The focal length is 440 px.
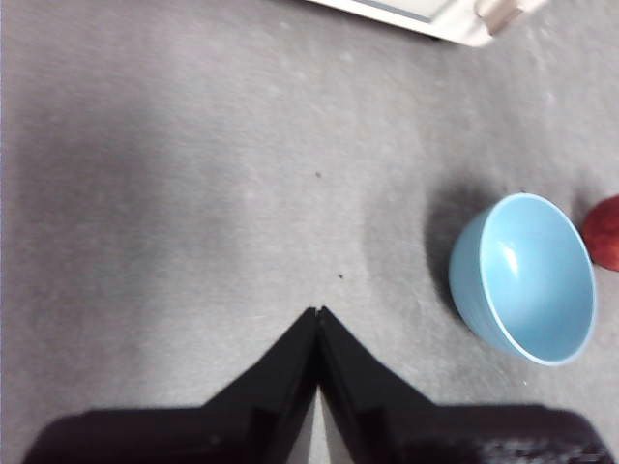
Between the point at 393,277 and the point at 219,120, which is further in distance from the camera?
the point at 393,277

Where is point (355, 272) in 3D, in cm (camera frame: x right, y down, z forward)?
(2.7, 2.7, 30.1)

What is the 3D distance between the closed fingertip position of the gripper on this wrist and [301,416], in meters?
0.029

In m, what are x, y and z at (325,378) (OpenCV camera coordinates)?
(0.002, 0.035, 0.106)

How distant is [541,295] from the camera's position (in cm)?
34.8

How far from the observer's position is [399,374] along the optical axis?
0.299 m

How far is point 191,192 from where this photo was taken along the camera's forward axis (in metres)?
0.260

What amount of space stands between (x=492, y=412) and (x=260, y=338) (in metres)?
0.214

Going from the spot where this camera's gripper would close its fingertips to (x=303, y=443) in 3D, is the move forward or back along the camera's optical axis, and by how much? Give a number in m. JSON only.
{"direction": "back", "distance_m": 0.024}

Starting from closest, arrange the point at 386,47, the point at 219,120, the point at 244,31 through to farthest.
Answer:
1. the point at 219,120
2. the point at 244,31
3. the point at 386,47

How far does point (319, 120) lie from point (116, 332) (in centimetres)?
19.1

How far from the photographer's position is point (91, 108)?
0.245 metres

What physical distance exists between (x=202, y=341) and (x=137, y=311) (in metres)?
0.038

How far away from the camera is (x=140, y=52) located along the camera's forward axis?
0.872ft

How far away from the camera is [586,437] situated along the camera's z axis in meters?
0.052

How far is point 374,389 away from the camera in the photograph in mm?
84

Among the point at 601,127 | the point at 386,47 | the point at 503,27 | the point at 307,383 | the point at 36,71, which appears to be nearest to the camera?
the point at 307,383

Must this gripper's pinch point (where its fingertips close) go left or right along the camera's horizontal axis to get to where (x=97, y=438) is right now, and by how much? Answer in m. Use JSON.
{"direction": "left", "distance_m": 0.027}

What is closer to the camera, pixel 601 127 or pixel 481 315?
pixel 481 315

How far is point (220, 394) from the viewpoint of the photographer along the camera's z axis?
8.4 cm

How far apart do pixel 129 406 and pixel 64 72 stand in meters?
0.182

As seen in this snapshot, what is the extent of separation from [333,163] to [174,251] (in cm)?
12.8

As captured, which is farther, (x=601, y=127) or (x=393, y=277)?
(x=601, y=127)

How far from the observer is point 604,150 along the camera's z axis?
1.604ft

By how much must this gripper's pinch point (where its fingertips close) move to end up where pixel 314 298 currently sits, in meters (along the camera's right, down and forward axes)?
(-0.002, 0.013, 0.159)

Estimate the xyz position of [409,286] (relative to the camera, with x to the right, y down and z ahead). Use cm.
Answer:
(6.8, 3.9, 32.0)

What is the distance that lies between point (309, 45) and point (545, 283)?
0.260 m
